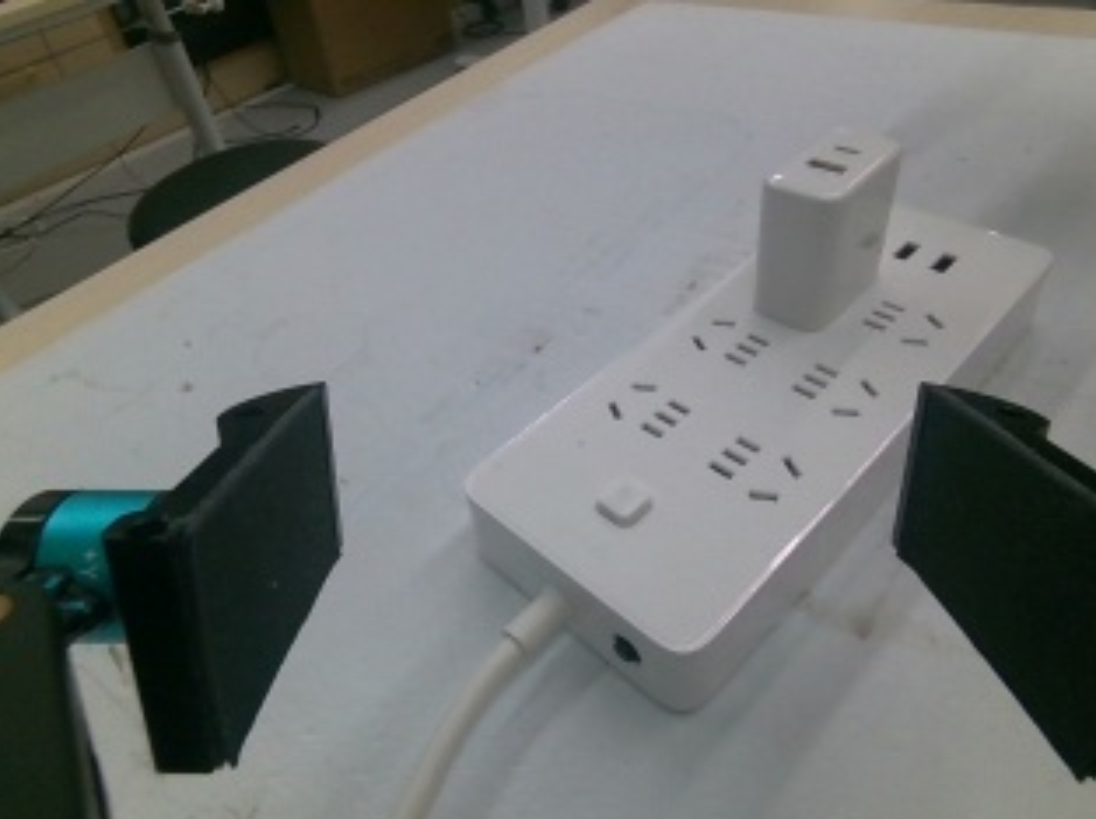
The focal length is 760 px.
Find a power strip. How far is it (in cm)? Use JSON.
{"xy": [681, 498], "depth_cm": 20.8}
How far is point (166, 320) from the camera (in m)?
0.359
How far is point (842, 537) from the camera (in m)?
0.217
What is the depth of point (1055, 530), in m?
0.075
